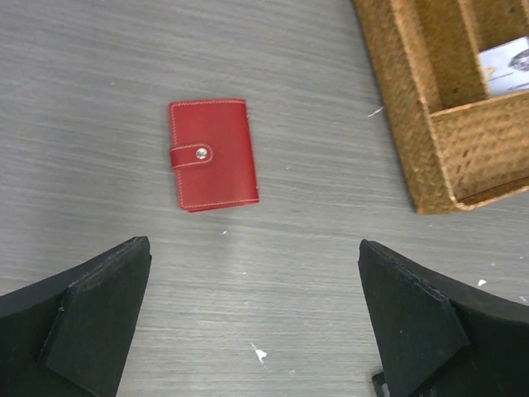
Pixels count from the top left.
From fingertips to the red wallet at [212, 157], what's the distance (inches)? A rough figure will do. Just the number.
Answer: 8
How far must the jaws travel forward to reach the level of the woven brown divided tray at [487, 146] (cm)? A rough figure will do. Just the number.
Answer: 25
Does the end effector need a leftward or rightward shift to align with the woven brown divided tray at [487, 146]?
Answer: right
